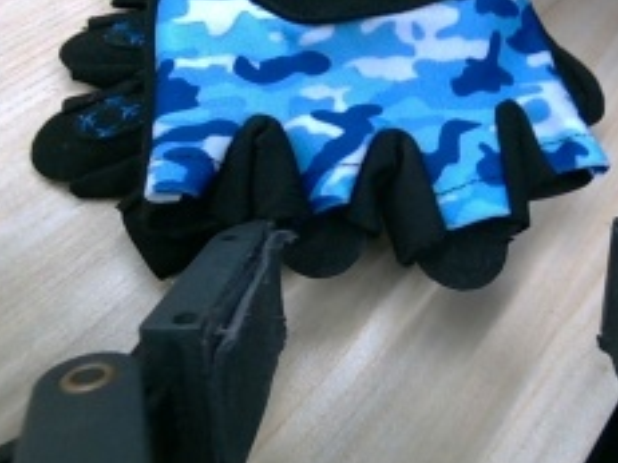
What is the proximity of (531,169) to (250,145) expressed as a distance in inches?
2.13

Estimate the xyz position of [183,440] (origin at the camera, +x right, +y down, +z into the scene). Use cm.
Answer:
(-1.3, 2.2, 6.4)

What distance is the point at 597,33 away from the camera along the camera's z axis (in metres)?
0.163

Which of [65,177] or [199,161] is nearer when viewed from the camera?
[199,161]

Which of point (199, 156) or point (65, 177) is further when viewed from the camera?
point (65, 177)

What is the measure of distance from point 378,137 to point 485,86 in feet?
0.088

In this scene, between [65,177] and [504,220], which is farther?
[65,177]

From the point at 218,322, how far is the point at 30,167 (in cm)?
8.3

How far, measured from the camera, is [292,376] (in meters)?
0.112

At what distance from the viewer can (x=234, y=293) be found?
2.84 inches

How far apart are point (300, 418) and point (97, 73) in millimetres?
89

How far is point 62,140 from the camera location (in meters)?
0.130

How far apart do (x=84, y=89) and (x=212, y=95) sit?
4.4 cm

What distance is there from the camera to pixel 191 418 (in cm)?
6.4

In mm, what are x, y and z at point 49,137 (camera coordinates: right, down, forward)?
(-54, -20, 131)

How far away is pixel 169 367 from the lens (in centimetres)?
6.4

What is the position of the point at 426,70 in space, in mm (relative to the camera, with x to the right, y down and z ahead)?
(24, -33, 117)

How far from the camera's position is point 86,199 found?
128 mm

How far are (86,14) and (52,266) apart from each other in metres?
0.069

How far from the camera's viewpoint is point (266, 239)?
0.274ft

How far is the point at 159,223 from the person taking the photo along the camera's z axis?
4.24 inches
